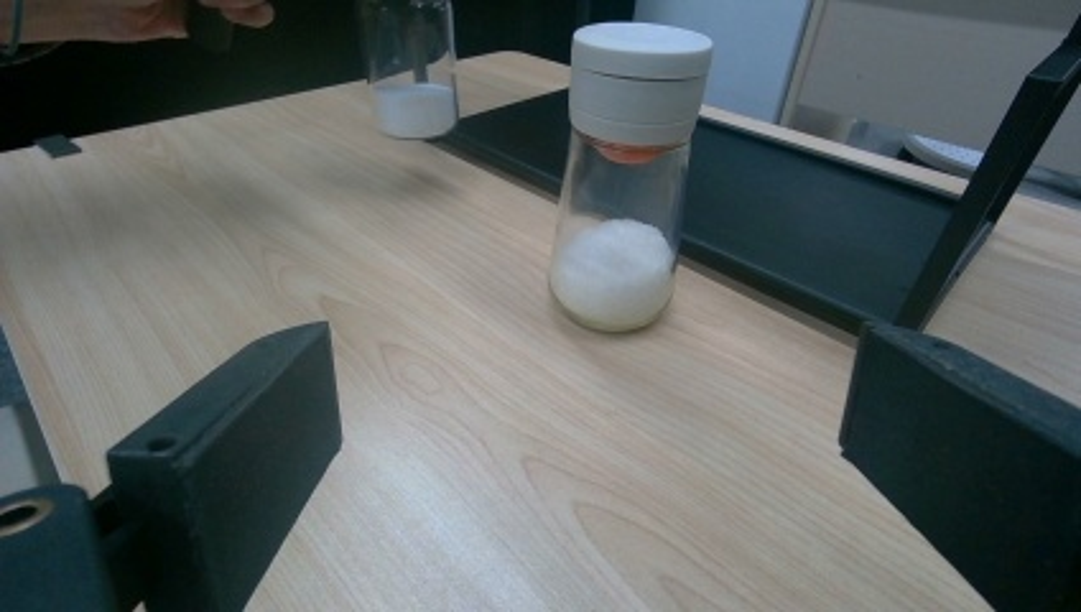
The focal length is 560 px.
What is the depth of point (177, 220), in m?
0.376
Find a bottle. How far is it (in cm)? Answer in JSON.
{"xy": [641, 62], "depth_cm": 21.3}
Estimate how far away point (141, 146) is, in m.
0.475
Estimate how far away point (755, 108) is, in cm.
168.3
